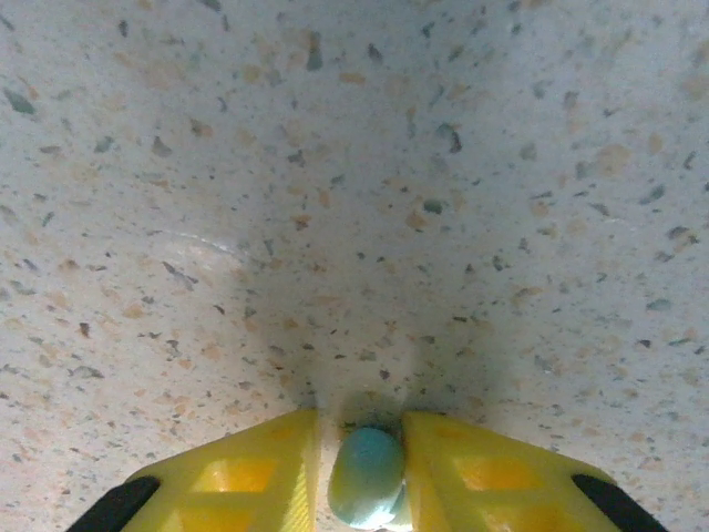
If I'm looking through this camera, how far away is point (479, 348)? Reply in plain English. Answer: From the look of it, point (479, 348) is 0.080 m from the camera.
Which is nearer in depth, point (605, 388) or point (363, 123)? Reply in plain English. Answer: Of point (363, 123) and point (605, 388), the one nearer the lens is point (363, 123).
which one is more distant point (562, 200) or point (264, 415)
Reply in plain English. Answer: In this photo, of point (562, 200) and point (264, 415), the more distant one is point (264, 415).
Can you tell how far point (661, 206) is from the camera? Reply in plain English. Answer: Measured from the camera, point (661, 206) is 0.064 m away.
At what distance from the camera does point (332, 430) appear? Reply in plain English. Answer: Point (332, 430) sits 0.094 m from the camera.
